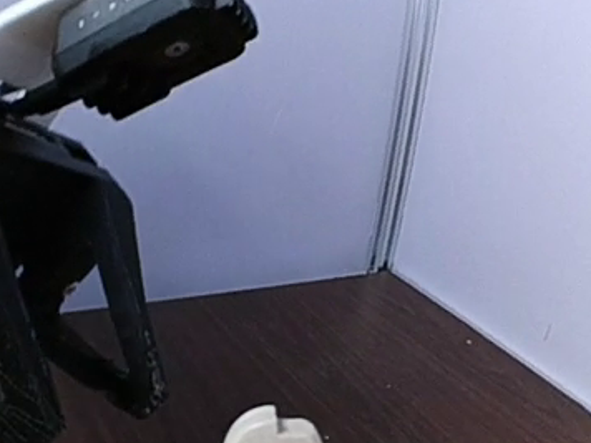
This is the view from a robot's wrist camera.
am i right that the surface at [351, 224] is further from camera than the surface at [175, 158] yes
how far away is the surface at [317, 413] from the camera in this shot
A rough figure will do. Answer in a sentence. The camera sees the surface at [317, 413] at a depth of 0.49 meters.
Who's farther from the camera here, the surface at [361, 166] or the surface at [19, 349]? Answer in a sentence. For the surface at [361, 166] versus the surface at [19, 349], the deeper object is the surface at [361, 166].
